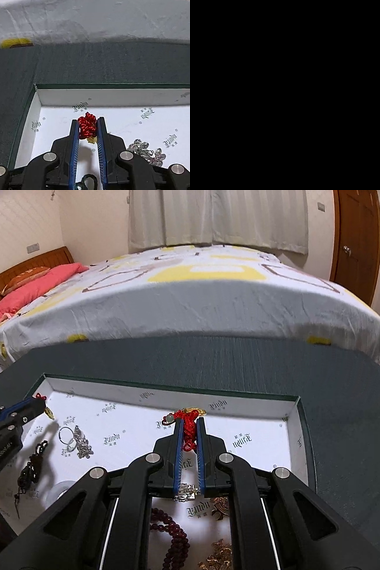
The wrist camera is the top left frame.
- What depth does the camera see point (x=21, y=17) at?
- 30.2 centimetres
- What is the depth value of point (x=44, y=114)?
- 18.2 centimetres
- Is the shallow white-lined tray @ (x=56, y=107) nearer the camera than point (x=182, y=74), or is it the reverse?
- The shallow white-lined tray @ (x=56, y=107)
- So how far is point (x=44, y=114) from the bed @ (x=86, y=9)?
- 23.1 centimetres
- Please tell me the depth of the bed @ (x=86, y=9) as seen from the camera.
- 30.2 centimetres
